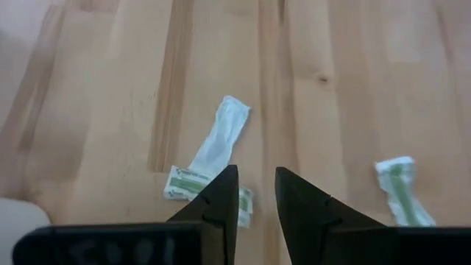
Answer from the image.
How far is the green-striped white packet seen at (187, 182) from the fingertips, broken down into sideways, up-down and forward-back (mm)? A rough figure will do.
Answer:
Left by 43 millimetres, then down by 26 millimetres, then forward by 37 millimetres.
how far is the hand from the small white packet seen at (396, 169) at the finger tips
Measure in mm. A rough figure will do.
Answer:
Around 107 millimetres.
